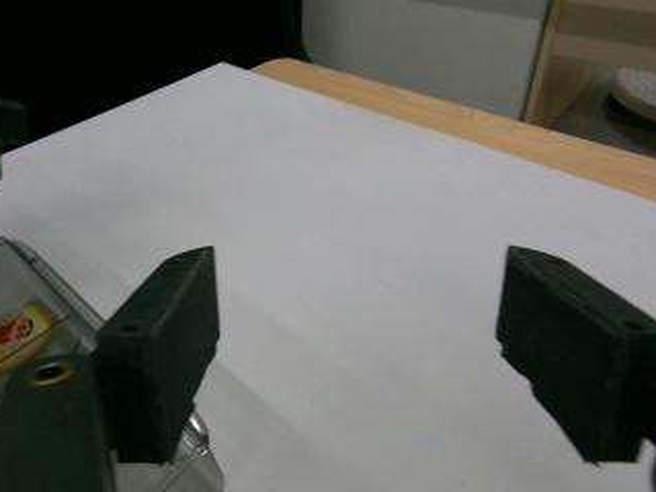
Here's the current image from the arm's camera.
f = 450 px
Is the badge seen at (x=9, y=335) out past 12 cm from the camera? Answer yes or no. yes
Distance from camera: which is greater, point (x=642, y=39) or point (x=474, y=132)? point (x=642, y=39)
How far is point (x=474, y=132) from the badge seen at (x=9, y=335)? 39.7 cm
